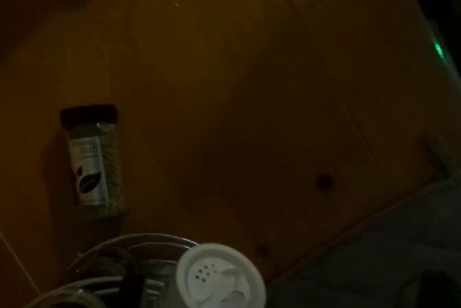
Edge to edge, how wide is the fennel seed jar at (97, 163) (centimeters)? approximately 3.7 centimeters
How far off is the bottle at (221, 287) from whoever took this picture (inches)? approximately 8.3 inches
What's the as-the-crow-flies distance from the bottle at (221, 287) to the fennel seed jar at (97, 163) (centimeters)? approximately 20.7 centimeters
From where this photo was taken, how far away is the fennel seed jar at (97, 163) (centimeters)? approximately 38.6 centimeters
